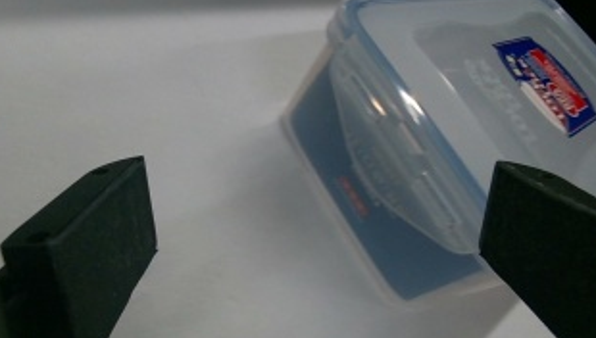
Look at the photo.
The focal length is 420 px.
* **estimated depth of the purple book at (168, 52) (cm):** No purple book in view
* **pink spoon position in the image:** Pink spoon not found
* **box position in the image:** (470, 125)
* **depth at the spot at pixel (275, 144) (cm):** 19.9
